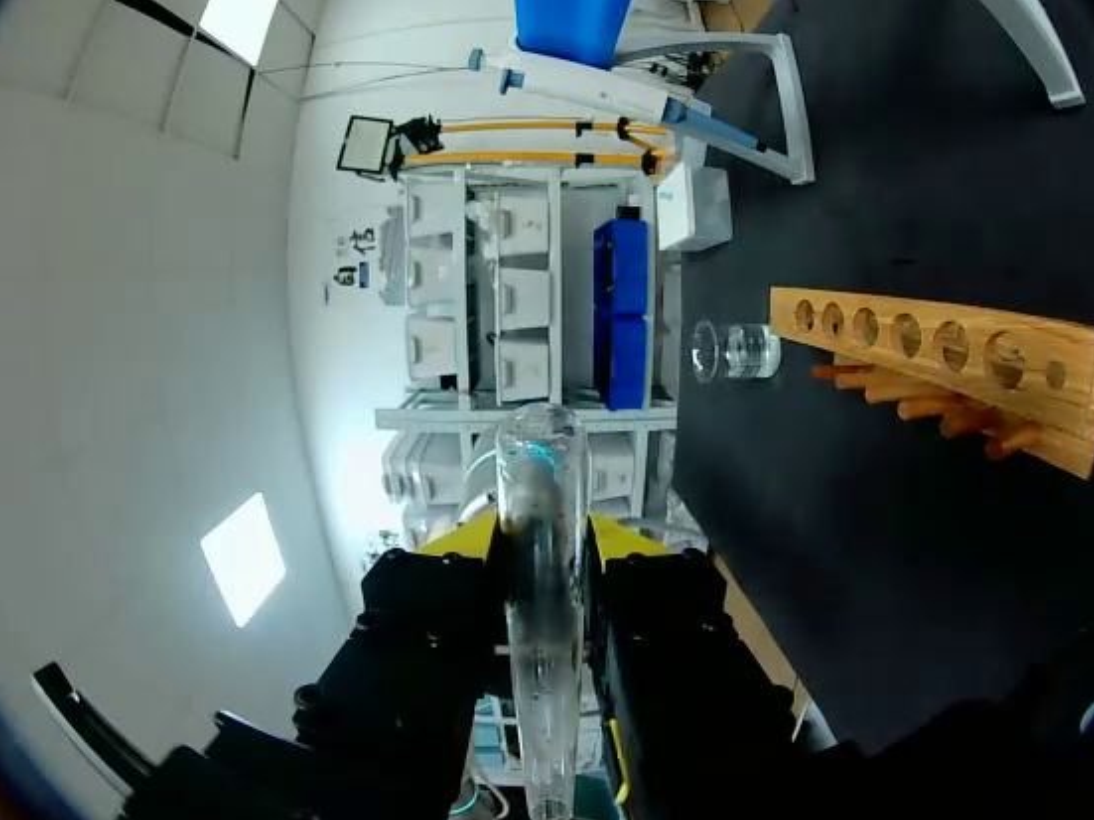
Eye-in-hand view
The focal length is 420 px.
For a two-finger grasp, how wide is the white box @ (523, 306) (m)? Tell me briefly. -> About 0.23 meters across.
Depth estimate for the white box @ (523, 306), please. Measure in m. Tell me briefly. -> 1.76 meters or so.
